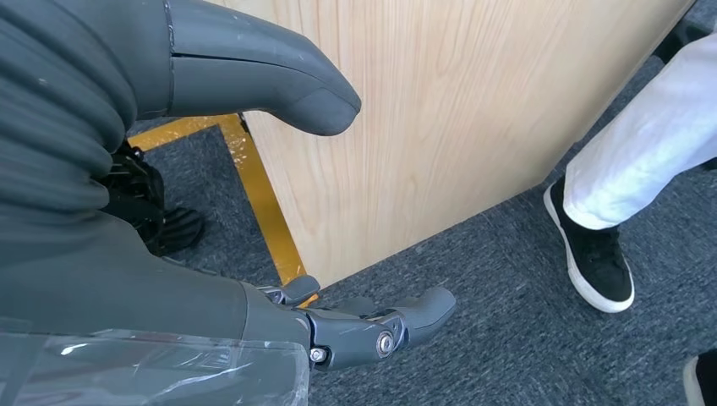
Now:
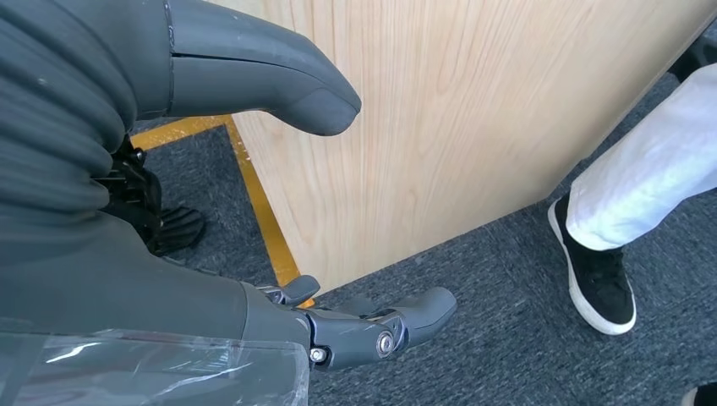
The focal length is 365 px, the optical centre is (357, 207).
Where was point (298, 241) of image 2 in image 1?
[302, 232]
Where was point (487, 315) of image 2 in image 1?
[489, 300]
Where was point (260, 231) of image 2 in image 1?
[260, 228]
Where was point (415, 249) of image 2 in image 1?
[415, 239]
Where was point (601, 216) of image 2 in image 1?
[597, 196]
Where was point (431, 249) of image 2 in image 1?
[431, 238]
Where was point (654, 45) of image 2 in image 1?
[642, 23]
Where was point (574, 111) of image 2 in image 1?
[567, 92]
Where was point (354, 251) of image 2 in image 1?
[356, 242]
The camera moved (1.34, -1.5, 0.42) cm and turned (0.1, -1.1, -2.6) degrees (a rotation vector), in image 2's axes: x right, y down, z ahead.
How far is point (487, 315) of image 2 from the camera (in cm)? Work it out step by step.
Same point in image 1: (489, 300)
Lens distortion: small
With the camera's turn undone = (489, 300) rotated by (-0.1, 1.1, 2.6) degrees = (493, 307)
Shift in y = 307 - 315 = -8 px, too small to triangulate
Depth by eye ~ 76.7 cm
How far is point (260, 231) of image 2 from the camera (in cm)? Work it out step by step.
Same point in image 1: (260, 228)
Lens distortion: small
With the camera's turn undone = (260, 228) rotated by (-0.1, 1.1, 2.6) degrees = (267, 224)
Shift in x = 267 - 260 = 7 px, too small to triangulate
Depth by eye ~ 87.7 cm
